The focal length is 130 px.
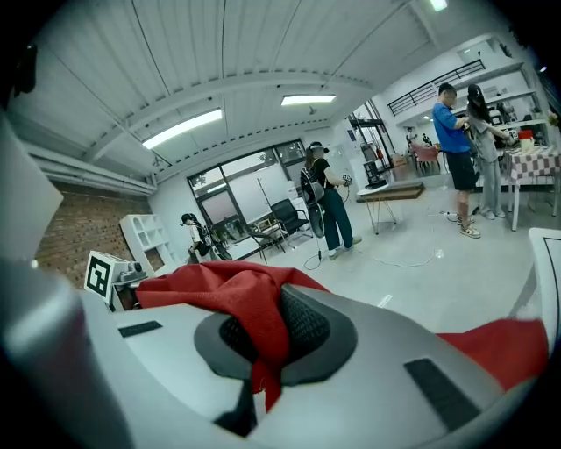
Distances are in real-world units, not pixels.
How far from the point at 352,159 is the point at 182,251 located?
5573 millimetres

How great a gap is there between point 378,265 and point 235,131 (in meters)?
3.62

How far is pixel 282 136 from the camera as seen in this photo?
3533mm

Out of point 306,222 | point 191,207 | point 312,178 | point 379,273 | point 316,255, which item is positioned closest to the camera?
point 379,273

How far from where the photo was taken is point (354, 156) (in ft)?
12.95

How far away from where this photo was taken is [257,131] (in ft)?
9.98

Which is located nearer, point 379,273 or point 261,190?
point 379,273

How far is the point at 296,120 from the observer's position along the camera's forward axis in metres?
3.20

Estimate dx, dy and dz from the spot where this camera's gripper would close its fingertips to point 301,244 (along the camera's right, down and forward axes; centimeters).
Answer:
(40.3, 43.3, 252.8)

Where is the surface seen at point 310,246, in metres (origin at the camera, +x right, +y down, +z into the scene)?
(0.522, 0.490, 2.378)

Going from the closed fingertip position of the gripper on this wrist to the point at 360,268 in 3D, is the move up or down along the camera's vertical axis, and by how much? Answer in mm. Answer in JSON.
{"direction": "down", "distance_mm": 499}

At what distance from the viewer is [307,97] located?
1.76m

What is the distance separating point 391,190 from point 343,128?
287.1 cm

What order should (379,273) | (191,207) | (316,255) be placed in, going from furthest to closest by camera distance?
1. (191,207)
2. (316,255)
3. (379,273)

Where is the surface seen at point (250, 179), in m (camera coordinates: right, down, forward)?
(-0.890, -1.134, 3.527)

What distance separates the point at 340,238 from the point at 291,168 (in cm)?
259.7

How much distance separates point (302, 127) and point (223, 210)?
337.9 centimetres

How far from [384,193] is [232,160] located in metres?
4.13

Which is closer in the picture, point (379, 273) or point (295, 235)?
point (379, 273)

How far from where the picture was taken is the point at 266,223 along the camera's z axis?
11.268 ft

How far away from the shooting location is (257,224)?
3.46 m

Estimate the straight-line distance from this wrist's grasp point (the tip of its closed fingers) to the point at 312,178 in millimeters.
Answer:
1591

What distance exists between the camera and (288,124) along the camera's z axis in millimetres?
3272

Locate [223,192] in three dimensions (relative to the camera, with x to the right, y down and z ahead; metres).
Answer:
(-1.580, -0.751, 3.373)

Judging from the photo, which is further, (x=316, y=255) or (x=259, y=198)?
(x=259, y=198)

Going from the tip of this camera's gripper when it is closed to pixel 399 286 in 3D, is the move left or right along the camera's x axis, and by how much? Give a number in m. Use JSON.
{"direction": "right", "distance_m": 1.039}

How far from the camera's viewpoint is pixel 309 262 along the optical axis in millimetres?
1917
